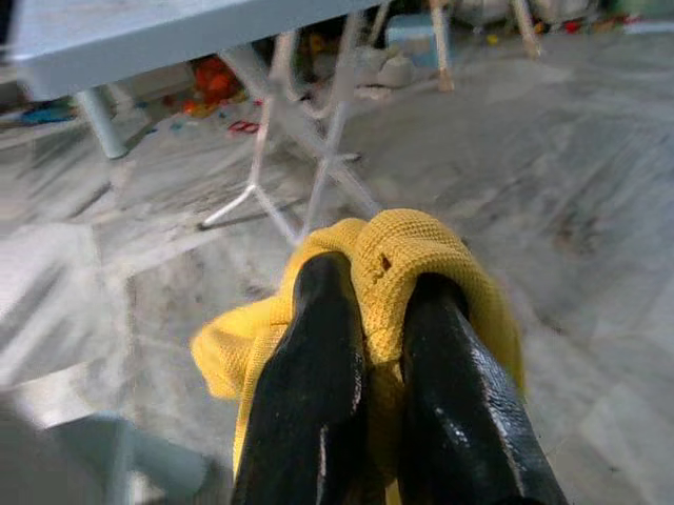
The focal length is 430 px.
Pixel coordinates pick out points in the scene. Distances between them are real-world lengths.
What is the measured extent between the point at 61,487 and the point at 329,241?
2.038 ft

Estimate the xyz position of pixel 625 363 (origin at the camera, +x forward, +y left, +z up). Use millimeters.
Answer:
(882, -593, -230)

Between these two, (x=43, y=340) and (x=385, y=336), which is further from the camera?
(x=43, y=340)

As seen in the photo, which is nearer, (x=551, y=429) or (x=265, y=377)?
(x=265, y=377)

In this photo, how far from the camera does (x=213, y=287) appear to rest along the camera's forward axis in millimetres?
1160

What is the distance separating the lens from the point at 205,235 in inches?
51.68

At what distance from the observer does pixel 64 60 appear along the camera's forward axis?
42.7cm

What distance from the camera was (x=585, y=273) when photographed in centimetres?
104.1

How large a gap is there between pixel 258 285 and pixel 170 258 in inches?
12.52

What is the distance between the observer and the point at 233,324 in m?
0.124

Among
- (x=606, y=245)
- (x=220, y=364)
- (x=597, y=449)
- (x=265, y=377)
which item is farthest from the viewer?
(x=606, y=245)

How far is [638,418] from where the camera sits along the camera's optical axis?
2.693 feet

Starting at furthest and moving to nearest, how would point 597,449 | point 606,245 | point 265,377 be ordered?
1. point 606,245
2. point 597,449
3. point 265,377

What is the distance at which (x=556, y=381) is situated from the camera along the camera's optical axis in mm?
876

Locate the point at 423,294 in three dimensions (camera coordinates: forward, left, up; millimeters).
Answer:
(71, -14, -7)

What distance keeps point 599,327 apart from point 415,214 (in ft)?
3.386

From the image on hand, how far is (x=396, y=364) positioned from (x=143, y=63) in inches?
19.54

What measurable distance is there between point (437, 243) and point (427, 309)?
0.044ft

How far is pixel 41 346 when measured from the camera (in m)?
1.098

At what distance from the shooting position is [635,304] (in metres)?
0.965

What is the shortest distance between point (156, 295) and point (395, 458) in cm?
121.2

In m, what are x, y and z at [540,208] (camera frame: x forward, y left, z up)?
(1.220, -0.578, 0.124)
